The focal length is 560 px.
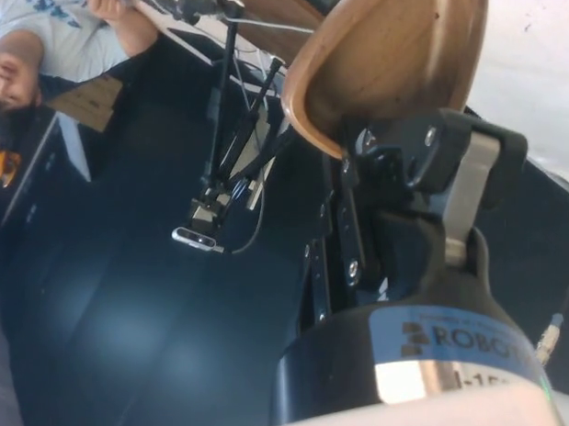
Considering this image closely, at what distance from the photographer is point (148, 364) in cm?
203.4

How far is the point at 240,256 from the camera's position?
187.6 cm

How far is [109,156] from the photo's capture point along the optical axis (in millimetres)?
3047

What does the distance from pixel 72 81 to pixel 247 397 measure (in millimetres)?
1093

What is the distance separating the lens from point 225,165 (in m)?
1.111

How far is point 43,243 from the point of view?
3325 millimetres

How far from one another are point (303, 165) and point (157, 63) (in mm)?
1546

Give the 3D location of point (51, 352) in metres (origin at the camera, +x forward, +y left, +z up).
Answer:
(2.672, 1.111, -0.664)

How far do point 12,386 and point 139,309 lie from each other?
1070mm

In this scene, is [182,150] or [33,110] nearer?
[33,110]

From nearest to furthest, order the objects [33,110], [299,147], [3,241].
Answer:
1. [33,110]
2. [299,147]
3. [3,241]

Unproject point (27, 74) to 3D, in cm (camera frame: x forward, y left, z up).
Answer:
(157.6, 71.6, 38.5)

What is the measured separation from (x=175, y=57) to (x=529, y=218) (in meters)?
2.112

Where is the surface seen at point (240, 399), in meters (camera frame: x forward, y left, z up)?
(1.648, 0.130, -0.553)

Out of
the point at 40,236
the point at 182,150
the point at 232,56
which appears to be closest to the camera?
the point at 232,56

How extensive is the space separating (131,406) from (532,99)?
1779mm

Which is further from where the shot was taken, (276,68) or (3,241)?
(3,241)

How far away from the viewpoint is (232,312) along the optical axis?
5.944 ft

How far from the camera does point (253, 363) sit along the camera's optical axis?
5.466 feet

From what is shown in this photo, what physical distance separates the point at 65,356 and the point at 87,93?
130.8 cm

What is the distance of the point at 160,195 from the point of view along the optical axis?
245.5 centimetres

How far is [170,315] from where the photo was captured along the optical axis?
2.053 meters

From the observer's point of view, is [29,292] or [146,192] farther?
[29,292]
